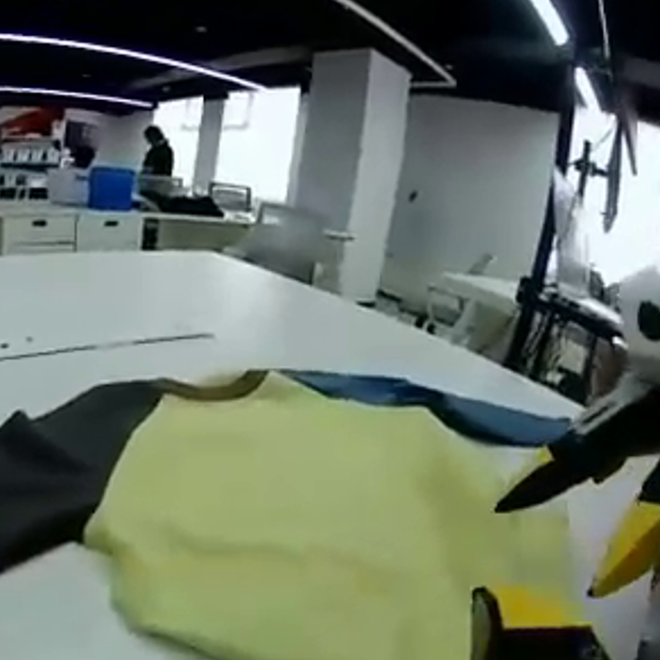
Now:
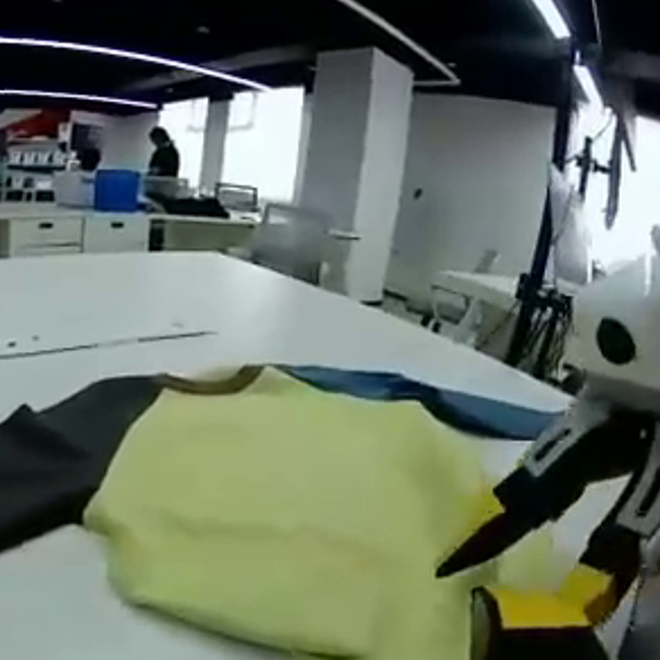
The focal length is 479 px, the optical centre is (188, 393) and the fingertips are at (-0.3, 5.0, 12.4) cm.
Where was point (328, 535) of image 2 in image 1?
[341, 554]
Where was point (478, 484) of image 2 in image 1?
[492, 491]
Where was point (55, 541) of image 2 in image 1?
[54, 561]
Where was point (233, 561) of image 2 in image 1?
[245, 583]
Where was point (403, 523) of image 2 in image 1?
[416, 537]
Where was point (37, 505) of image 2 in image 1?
[34, 522]
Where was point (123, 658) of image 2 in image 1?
out of view
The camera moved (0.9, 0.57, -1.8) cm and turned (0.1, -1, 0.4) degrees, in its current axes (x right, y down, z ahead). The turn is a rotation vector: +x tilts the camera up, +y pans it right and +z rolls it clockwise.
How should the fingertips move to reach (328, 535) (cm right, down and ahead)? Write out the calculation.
Same point in image 1: (341, 554)
Lens distortion: too large to triangulate
Estimated depth ≈ 27.6 cm
Right of the camera ≈ 8.6 cm
Down from the camera ≈ 8.7 cm
Offset = (right, down, depth) − fingertips = (8.6, 8.7, 27.6) − (-0.3, 5.0, 12.4) = (8.9, 3.7, 15.2) cm
If I closed now, would that point be between the fingertips? no
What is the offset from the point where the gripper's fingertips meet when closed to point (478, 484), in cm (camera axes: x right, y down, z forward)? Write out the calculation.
Same point in image 1: (492, 491)
Lens distortion: too large to triangulate
Estimated depth ≈ 29.2 cm
Right of the camera ≈ 20.7 cm
Down from the camera ≈ 6.5 cm
Offset = (right, down, depth) − fingertips = (20.7, 6.5, 29.2) − (-0.3, 5.0, 12.4) = (21.0, 1.5, 16.8) cm
If I closed now, would that point be between the fingertips? no
